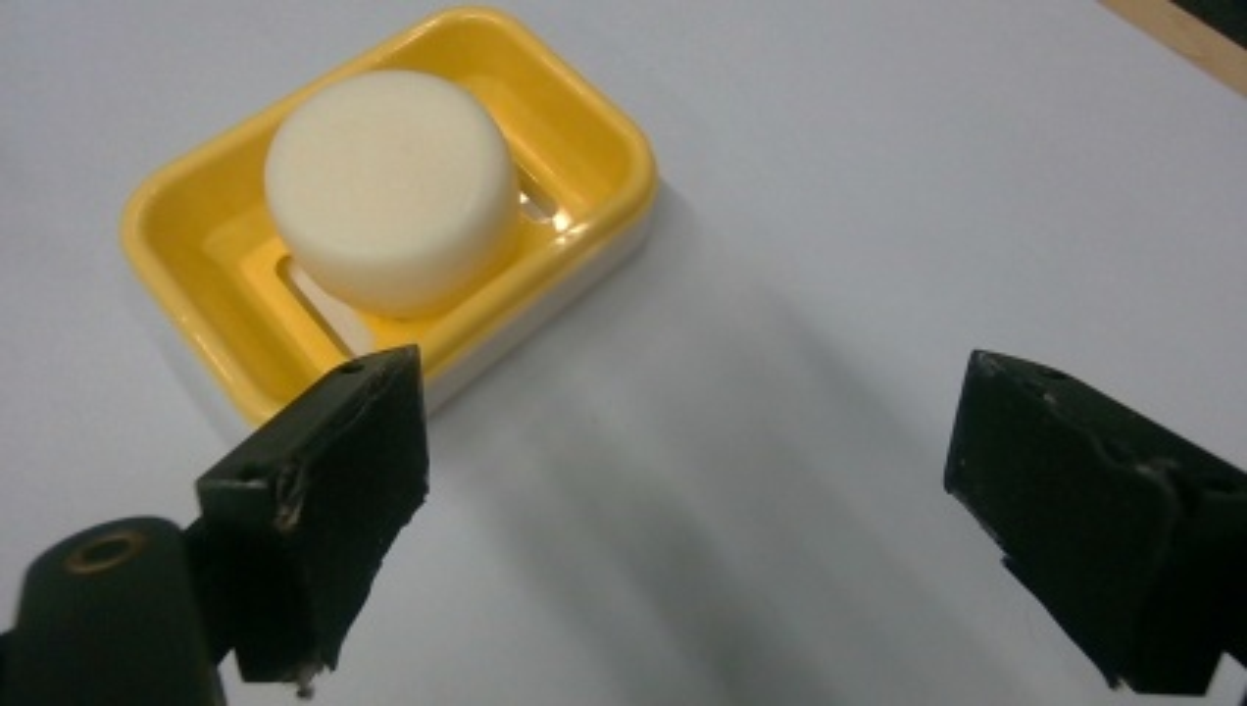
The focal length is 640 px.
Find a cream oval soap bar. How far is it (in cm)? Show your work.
Position in the image: (386, 169)
Opposite edges: (318, 91), (467, 285)
Span in pixels = sqrt((467 - 318)**2 + (285 - 91)**2) = 245 px
Physical span ~ 6.6 cm
Distance = focal length * physical span / span in pixels = 640 * 6.6 / 245 = 17.2 cm
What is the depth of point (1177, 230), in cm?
23.0
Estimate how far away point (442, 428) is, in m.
0.186
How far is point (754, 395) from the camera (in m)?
0.196
